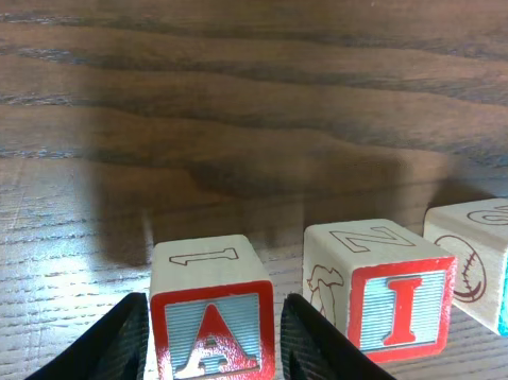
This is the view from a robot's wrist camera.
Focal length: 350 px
the wooden letter block at column 491, row 230 forward distance from tips along the gripper's axis: 0.011 m.
wrist-cam vertical offset from the gripper's centerline to the wooden letter block at column 491, row 230: Up 0.019 m.
the wooden letter block at column 491, row 230 L/R of the gripper: Right.
